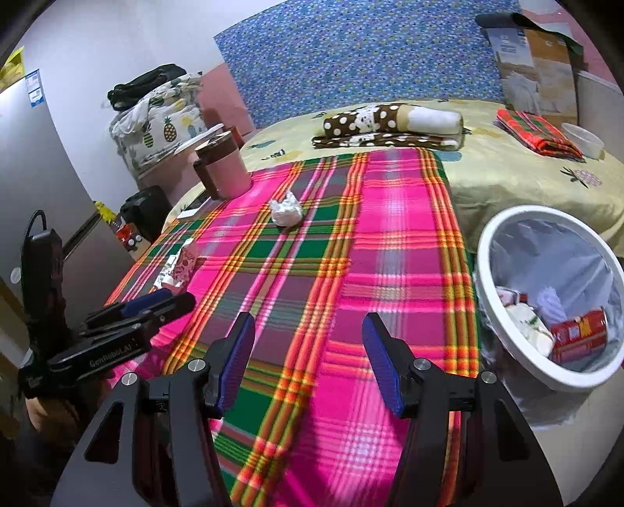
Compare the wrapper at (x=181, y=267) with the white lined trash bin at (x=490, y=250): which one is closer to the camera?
The white lined trash bin.
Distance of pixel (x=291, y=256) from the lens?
0.289 m.
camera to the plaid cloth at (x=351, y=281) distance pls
0.231 m.
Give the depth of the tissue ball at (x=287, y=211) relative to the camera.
0.311 m.
